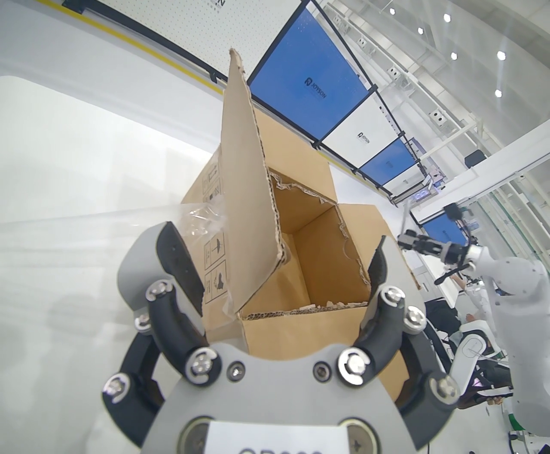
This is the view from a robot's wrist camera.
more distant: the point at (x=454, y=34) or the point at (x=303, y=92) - The point at (x=454, y=34).
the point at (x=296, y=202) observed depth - 1.5 ft.
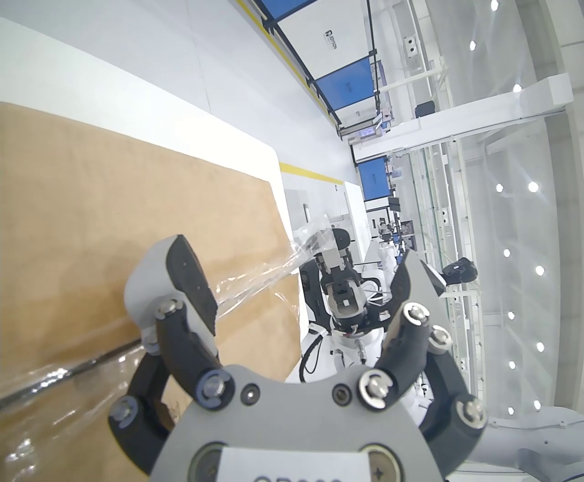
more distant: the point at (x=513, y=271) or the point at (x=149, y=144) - The point at (x=513, y=271).
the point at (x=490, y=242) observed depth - 19.1 ft.
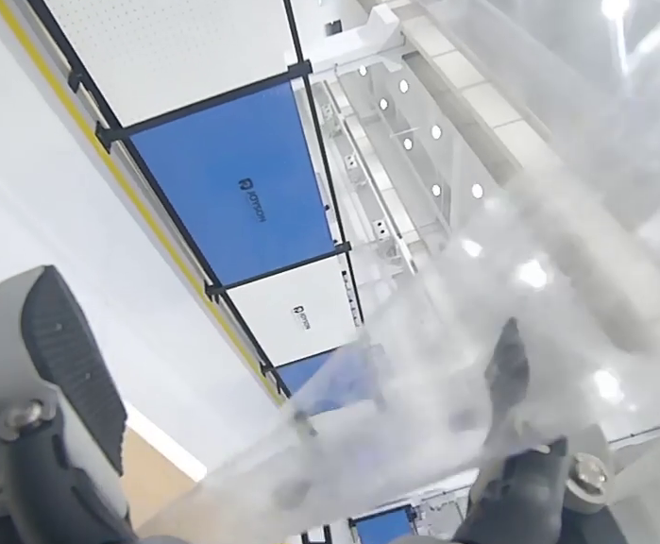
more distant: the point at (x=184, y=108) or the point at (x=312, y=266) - The point at (x=312, y=266).
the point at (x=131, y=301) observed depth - 7.1 ft.
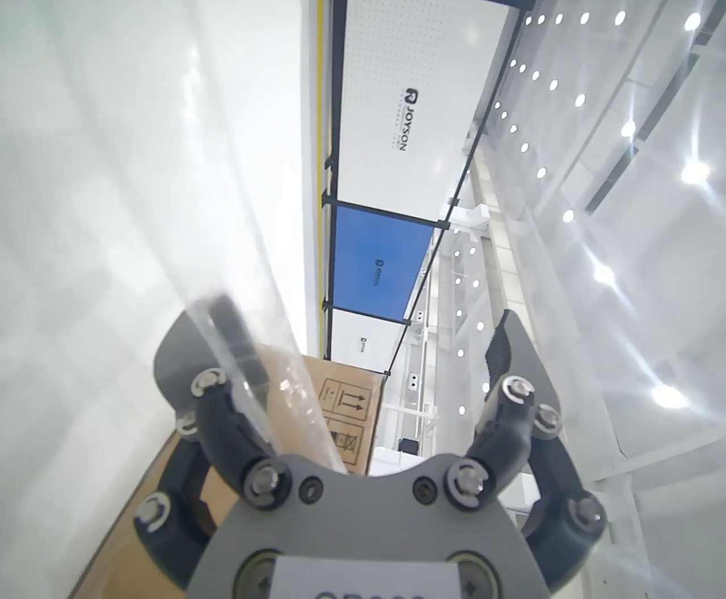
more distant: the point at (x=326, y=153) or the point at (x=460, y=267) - The point at (x=460, y=267).
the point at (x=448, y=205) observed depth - 7.5 ft.
